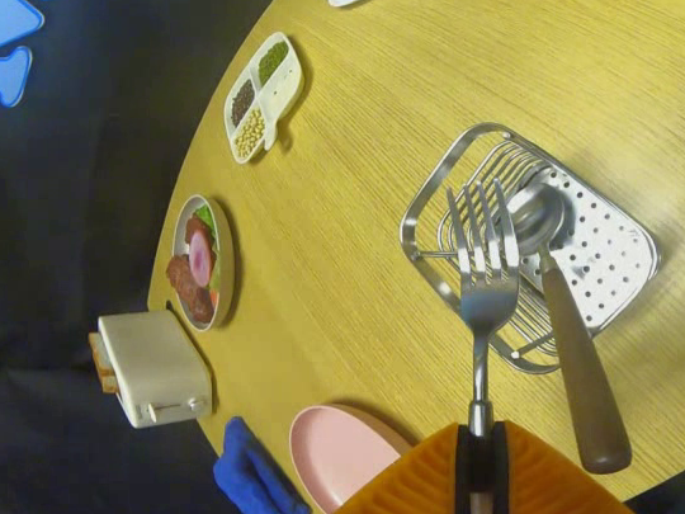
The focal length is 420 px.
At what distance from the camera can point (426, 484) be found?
0.318 feet

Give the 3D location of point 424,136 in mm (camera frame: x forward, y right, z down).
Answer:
(316, 60, -111)

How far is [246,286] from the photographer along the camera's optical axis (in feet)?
1.708

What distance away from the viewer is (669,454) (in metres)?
0.162

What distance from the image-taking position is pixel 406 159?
329 mm

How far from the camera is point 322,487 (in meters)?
0.394

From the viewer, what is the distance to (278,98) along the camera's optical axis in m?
0.478

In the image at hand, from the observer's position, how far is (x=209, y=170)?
64.9 centimetres

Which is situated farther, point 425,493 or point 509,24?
point 509,24

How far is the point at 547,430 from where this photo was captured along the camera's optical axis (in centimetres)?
22.7

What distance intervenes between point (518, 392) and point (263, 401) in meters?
0.353

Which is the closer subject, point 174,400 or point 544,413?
point 544,413

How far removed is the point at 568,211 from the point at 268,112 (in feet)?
1.313

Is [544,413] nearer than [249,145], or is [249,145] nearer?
[544,413]

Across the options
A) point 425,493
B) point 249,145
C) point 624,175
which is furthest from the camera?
point 249,145

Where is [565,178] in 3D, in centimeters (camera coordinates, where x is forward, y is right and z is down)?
(21.9, 13.0, -5.6)

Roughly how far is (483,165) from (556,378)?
0.171 meters

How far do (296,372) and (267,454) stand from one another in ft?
0.593

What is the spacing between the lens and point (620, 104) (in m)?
0.197

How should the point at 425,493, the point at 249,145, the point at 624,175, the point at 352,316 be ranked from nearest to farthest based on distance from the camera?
1. the point at 425,493
2. the point at 624,175
3. the point at 352,316
4. the point at 249,145

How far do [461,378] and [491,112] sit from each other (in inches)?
8.82

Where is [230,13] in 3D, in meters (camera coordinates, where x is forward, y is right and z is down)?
(0.570, -0.234, -0.452)

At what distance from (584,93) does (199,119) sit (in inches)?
26.77
